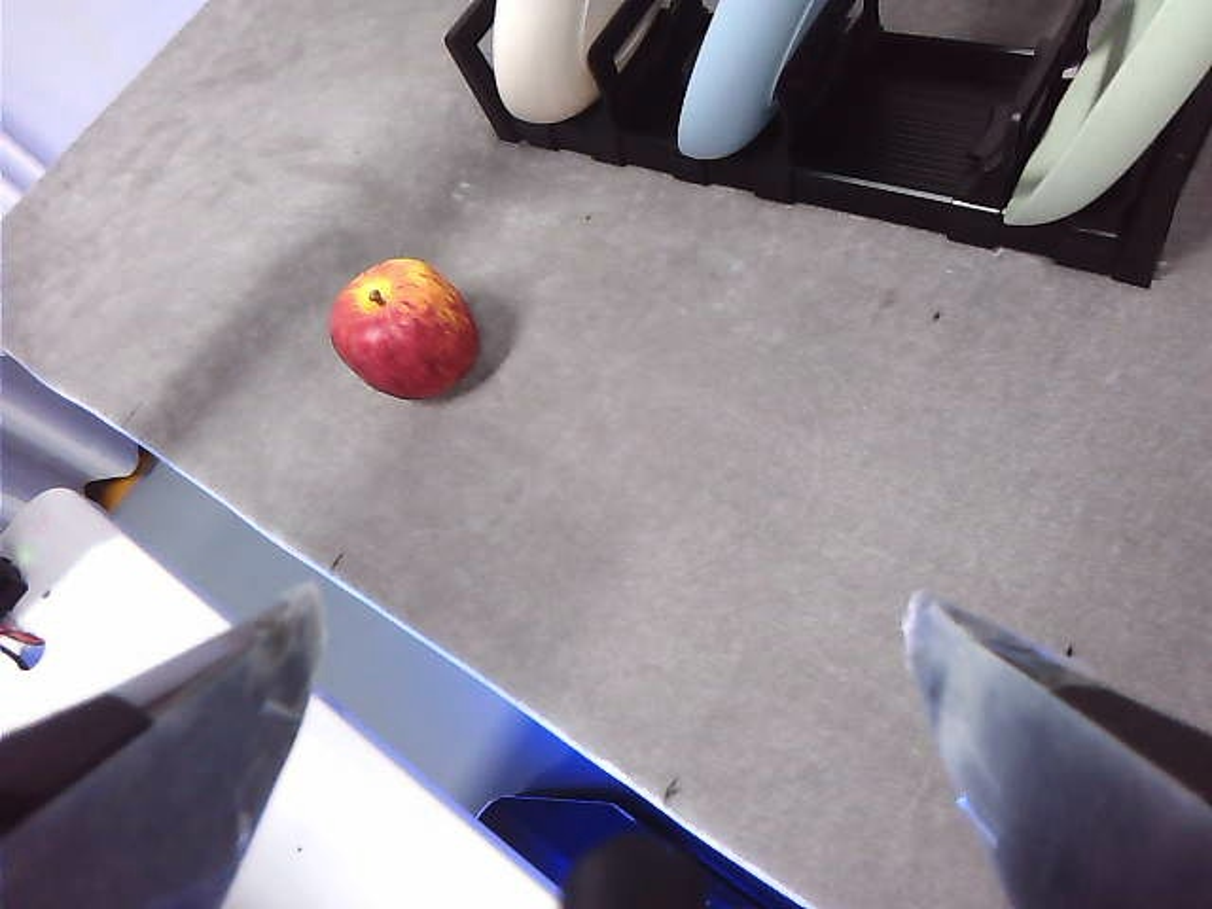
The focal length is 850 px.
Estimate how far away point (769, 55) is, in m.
0.366
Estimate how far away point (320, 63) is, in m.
0.699
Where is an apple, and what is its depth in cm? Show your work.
Location: (402, 326)
Opposite edges: (353, 278), (458, 383)
Size in pixels = √((458 − 353)² + (383 − 278)²) = 148 px
Real size ≈ 7.7 cm
Depth = focal length × real size ÷ size in pixels = 850 × 7.7 ÷ 148 = 44.2 cm
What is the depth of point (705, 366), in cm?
43.8
